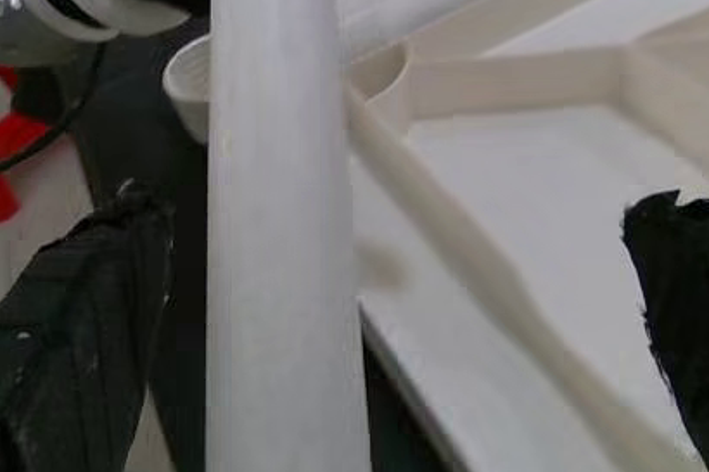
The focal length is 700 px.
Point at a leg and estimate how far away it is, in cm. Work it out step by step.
Position in the image: (282, 263)
Edges: (208, 208), (351, 208)
Apparent size = 351 − 208 = 143 px
True size ≈ 3.0 cm
Distance from the camera = focal length × true size / apparent size = 700 × 3.0 / 143 = 14.7 cm
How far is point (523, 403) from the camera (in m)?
0.23
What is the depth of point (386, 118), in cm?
32.0
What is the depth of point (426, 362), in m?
0.24
